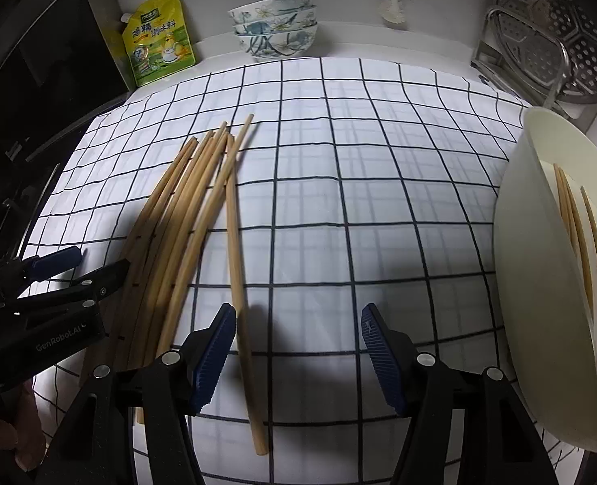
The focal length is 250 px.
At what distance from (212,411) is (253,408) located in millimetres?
24

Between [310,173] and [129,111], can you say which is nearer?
[310,173]

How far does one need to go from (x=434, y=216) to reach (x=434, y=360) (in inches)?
4.52

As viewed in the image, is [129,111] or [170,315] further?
[129,111]

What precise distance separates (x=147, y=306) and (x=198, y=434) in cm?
8.6

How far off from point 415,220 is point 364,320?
0.082m

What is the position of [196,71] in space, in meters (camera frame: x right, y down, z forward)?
(-0.170, -0.290, 0.321)

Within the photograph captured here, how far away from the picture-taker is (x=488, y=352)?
0.358ft

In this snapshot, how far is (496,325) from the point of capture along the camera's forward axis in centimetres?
11.6

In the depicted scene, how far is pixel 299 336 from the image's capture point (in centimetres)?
12.7

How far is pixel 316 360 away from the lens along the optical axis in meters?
0.120

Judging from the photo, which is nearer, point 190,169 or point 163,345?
point 163,345

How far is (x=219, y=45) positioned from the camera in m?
0.329

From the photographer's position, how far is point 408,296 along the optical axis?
5.20 inches

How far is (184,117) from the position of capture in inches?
9.24

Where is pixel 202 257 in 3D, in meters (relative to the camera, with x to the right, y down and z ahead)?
(-0.062, 0.010, 0.153)

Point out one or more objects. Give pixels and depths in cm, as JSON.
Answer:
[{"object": "stray stick", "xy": [236, 259], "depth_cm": 14.9}]

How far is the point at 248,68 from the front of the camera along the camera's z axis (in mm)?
252
